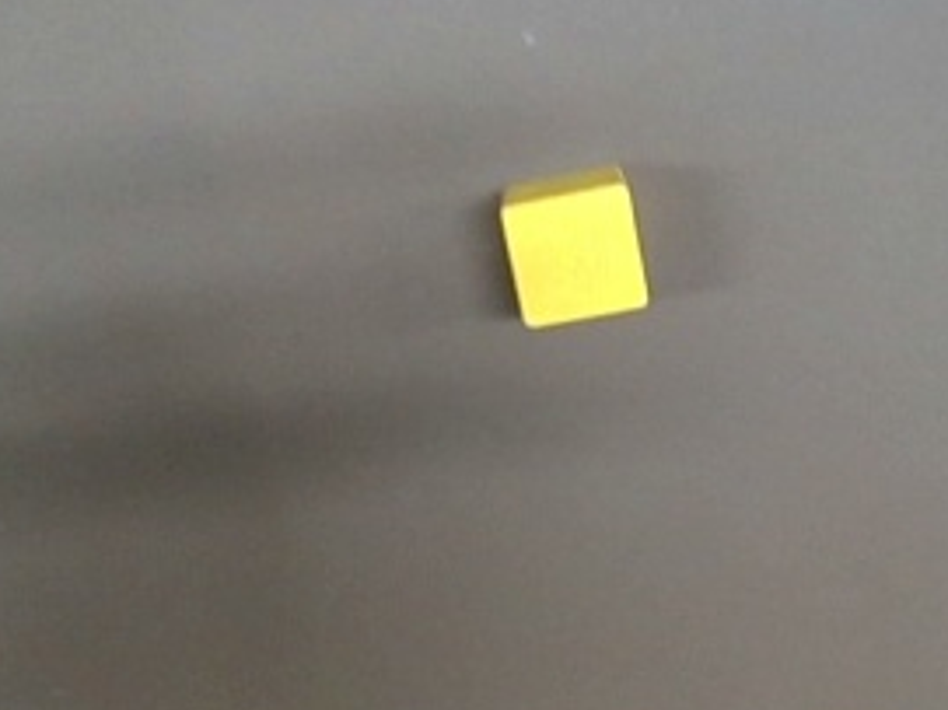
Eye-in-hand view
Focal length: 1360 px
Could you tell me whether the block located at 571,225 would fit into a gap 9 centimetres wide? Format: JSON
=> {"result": true}
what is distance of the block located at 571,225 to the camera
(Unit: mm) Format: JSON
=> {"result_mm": 531}
